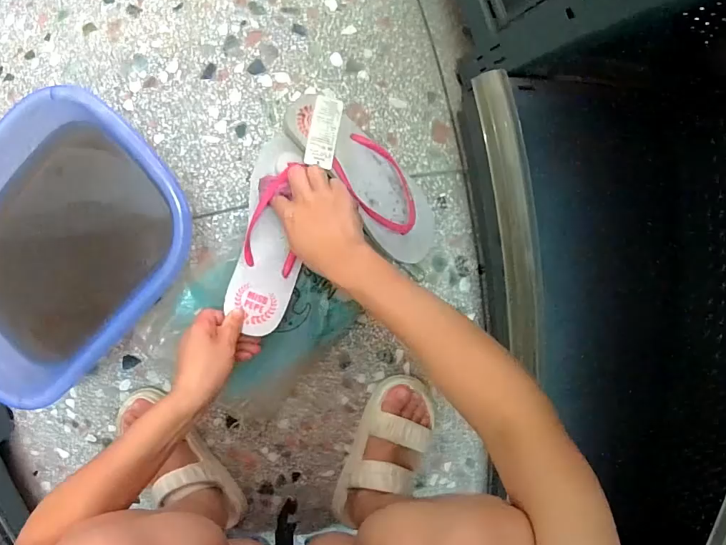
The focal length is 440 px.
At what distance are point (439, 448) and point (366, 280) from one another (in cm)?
38.1

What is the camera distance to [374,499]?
517 mm

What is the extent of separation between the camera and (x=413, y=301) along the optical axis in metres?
0.39

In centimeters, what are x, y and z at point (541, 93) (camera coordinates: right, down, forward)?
(22.5, -21.8, 47.4)

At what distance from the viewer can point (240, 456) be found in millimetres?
570

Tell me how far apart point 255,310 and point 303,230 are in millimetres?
110

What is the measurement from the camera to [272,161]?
1.709ft

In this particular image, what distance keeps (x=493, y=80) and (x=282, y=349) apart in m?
0.40

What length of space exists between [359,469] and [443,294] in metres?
0.27

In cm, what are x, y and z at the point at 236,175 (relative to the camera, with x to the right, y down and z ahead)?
(-15.6, -12.5, 53.4)

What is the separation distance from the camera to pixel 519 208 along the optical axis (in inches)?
18.38

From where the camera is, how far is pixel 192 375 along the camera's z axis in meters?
0.39

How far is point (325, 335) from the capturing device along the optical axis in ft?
1.77

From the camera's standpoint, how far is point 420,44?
57.0cm

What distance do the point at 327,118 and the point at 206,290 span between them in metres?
0.26

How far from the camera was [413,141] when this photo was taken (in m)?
0.58

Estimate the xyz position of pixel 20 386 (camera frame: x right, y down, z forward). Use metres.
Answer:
(-0.422, 0.134, 0.411)
